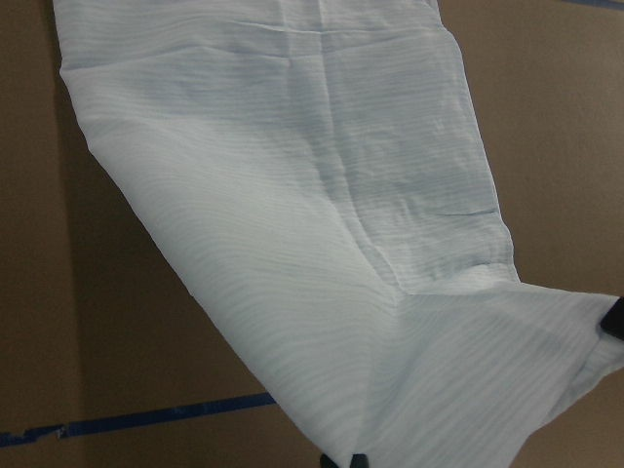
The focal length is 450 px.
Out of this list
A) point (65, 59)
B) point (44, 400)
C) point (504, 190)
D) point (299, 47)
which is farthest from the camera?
point (504, 190)

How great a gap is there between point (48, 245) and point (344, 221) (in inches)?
8.63

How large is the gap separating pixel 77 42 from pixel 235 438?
1.058 ft

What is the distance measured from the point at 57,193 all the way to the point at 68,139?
41mm

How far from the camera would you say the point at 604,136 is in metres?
0.501

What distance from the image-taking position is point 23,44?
336mm

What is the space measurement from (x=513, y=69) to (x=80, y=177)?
0.422 m

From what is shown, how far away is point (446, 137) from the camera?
40.9cm

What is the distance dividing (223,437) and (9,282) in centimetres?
19.1

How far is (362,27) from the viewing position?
15.74 inches

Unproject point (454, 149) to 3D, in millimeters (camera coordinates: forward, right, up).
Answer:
(411, 129, 79)

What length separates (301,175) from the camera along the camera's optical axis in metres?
0.360

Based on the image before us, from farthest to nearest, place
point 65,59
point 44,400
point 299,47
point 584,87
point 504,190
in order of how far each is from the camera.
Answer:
1. point 584,87
2. point 504,190
3. point 299,47
4. point 65,59
5. point 44,400

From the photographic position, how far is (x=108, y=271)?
0.334 meters

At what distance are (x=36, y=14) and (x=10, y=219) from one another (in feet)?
0.515

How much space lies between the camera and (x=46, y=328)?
0.323 meters

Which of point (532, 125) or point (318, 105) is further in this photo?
point (532, 125)

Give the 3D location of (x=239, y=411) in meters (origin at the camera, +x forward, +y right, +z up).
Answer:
(0.348, -0.056, -0.134)

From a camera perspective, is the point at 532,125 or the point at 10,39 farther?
the point at 532,125

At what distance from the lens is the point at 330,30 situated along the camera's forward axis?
0.390 meters

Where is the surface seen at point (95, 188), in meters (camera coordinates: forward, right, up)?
(0.336, -0.161, 0.036)

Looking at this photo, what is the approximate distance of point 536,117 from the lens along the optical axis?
0.473 meters
